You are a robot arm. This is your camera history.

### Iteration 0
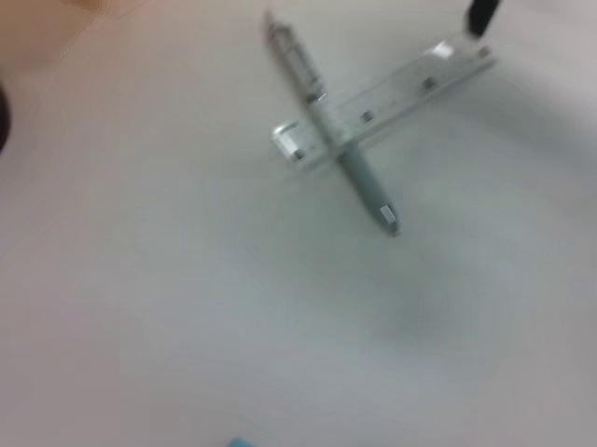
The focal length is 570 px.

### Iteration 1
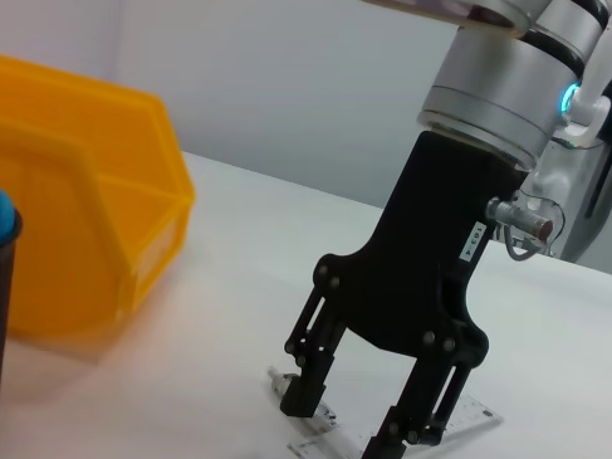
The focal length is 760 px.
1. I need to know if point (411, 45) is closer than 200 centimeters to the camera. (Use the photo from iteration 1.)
yes

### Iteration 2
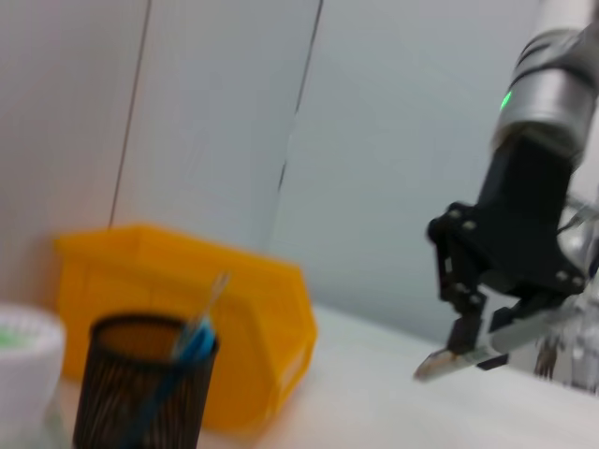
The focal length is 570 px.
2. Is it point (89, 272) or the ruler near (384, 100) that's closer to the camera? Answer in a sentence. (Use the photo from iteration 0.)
That would be point (89, 272).
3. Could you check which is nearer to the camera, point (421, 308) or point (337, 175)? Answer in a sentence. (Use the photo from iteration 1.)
That would be point (421, 308).
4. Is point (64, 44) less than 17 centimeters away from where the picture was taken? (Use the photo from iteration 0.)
no
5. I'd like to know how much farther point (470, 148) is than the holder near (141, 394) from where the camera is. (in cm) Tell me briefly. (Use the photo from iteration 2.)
Roughly 56.2 centimeters farther from the camera.
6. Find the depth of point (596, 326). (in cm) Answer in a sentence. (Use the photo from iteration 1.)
That's 64.8 centimeters.
